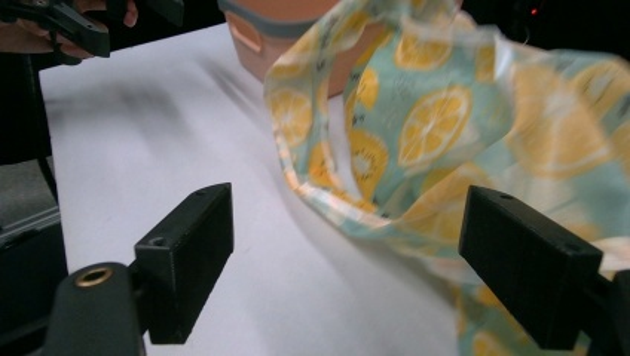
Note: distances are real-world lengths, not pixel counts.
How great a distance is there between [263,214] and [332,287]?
0.08 meters

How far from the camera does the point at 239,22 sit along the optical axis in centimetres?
35.8

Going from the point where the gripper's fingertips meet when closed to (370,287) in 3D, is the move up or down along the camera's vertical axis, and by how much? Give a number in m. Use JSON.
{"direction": "down", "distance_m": 0.058}

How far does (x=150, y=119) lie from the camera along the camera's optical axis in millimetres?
357

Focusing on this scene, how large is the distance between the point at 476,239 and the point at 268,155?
0.22 m

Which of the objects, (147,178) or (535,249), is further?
(147,178)

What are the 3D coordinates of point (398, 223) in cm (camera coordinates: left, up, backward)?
(-4.4, -2.4, -16.9)

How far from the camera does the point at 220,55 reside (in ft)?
1.52

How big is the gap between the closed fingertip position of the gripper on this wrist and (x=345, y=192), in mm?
130

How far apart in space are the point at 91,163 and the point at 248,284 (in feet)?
0.72

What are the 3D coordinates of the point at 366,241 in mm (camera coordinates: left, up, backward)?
(-34, -42, -214)

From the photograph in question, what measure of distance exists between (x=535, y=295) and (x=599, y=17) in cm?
161.3

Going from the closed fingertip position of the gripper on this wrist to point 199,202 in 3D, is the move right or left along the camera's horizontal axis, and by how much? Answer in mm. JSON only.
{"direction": "left", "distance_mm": 39}

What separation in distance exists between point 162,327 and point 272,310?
13.0 centimetres

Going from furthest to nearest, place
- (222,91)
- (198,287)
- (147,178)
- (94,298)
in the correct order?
(222,91) → (147,178) → (198,287) → (94,298)

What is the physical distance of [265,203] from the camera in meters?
0.25

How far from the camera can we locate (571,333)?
2.61 inches

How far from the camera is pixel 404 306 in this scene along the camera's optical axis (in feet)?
0.59

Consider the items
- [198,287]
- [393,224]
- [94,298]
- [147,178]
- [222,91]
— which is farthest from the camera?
[222,91]

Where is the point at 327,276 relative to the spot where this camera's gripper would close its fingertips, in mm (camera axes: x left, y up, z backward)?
(1, -55, -87)

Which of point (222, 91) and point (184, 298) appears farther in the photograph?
point (222, 91)

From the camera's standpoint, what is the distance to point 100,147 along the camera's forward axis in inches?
12.87

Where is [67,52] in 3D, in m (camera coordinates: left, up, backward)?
(0.223, 0.113, -0.289)

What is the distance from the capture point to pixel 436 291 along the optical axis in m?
0.19

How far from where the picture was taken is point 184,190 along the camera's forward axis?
0.27 m

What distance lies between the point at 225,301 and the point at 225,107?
0.23 metres

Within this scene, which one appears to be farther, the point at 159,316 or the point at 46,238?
the point at 46,238
